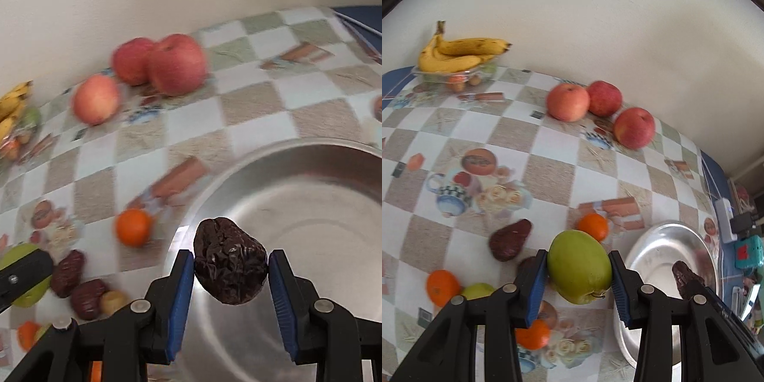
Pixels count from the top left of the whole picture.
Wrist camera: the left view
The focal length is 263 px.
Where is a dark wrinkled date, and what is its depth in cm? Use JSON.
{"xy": [229, 268], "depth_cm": 11.3}
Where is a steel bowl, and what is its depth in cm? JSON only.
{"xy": [357, 238], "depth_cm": 19.1}
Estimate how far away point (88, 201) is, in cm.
26.8
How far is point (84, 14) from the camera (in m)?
0.310
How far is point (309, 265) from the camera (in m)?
0.191
